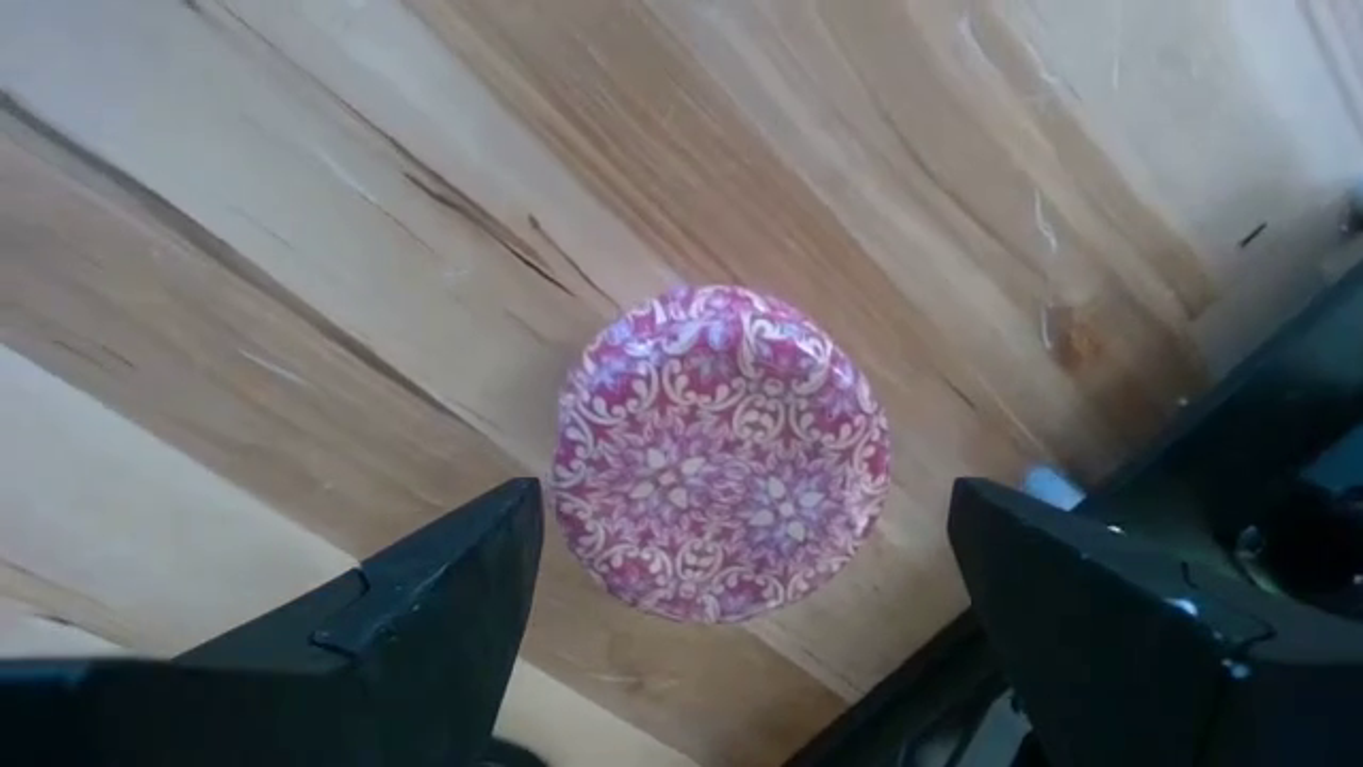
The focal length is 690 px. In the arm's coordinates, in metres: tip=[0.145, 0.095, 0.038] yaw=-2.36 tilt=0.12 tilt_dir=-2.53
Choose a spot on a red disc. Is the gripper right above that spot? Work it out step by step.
Red disc: pixel (720, 452)
Going straight down, the gripper lands at: (742, 450)
Error right in the picture ≈ -0.004 m
Error up in the picture ≈ 0.000 m
Picture right, in the arm's axes = (cos(yaw), sin(yaw)) = (cos(-2.36), sin(-2.36)) = (-0.710, -0.704)
Picture up, in the arm's axes = (-sin(yaw), cos(yaw)) = (0.704, -0.710)
Move = error right × picture right + error up × picture up = -0.004 × (-0.710, -0.704) + 0.000 × (0.704, -0.710) = (0.003, 0.003) m
New position = tip + move = (0.145, 0.095) + (0.003, 0.003) = (0.148, 0.098) m
Distance to move = √(0.003² + 0.003²) = 0.004 m
Lined up (within 0.02 m)? 0.004 < 0.02, so yes
